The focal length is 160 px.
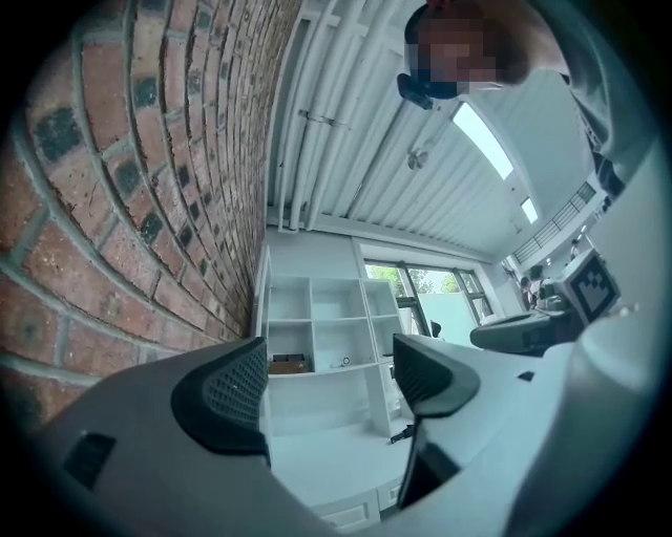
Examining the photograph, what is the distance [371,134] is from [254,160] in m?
1.09

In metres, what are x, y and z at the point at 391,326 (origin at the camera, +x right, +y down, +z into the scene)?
(0.468, 0.516, 1.222)

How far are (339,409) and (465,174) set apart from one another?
2794 millimetres

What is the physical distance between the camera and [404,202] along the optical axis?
6.138 ft

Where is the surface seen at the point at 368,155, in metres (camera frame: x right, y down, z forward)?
(0.322, -1.065, 1.340)

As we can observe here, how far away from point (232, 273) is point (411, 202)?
210.2 centimetres

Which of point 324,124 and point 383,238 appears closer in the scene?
point 324,124

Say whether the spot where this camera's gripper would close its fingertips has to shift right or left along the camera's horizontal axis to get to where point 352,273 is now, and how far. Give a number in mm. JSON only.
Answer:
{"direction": "right", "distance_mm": 184}

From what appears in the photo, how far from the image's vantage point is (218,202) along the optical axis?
37.4 cm

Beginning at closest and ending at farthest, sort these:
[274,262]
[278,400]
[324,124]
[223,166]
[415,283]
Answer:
[223,166]
[278,400]
[324,124]
[274,262]
[415,283]

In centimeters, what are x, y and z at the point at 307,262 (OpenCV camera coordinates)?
(-28.6, -2.3, 160.6)

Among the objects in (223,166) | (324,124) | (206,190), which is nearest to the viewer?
(206,190)

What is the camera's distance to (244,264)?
78.5 centimetres

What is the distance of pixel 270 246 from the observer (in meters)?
1.55

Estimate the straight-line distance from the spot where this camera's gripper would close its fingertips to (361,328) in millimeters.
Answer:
1109

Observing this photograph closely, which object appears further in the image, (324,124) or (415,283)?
(415,283)

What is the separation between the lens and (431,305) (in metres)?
2.35

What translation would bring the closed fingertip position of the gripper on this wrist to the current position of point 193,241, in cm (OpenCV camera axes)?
(-31.8, -10.4, 16.7)

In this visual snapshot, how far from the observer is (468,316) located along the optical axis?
256.1 centimetres

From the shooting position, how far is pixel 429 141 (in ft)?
3.90

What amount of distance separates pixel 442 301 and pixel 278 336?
279.3cm

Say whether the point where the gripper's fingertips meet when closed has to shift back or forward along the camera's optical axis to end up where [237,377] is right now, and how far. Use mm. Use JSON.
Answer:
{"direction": "back", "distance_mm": 54}

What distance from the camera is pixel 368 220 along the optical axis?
2079 millimetres

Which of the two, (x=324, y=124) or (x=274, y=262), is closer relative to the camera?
(x=324, y=124)

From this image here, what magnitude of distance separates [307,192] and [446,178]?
1705mm

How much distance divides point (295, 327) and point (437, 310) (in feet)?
7.94

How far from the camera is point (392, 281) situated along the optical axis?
2.37 metres
